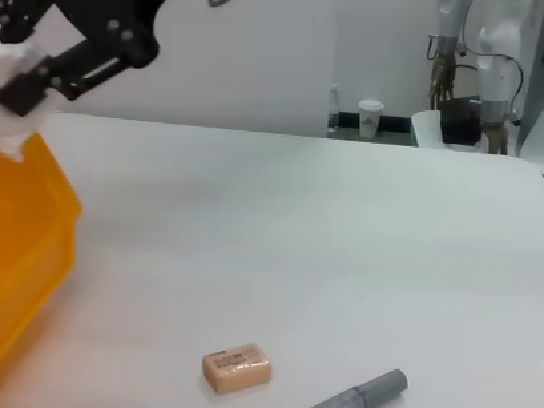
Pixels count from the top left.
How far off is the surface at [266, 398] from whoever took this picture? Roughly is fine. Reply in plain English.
It's roughly 44 centimeters from the lens.
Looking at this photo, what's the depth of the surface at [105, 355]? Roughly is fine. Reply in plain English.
46 centimeters from the camera.
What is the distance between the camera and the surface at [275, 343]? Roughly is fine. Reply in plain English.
Depth: 48 centimeters.
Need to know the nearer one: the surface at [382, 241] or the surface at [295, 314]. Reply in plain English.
Looks like the surface at [295, 314].
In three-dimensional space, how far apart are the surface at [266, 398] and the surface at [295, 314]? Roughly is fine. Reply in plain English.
About 8 centimeters, straight-line.
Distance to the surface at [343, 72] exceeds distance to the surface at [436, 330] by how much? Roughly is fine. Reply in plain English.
Roughly 230 centimeters.
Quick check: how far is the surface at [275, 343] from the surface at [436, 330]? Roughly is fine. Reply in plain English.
~10 centimeters
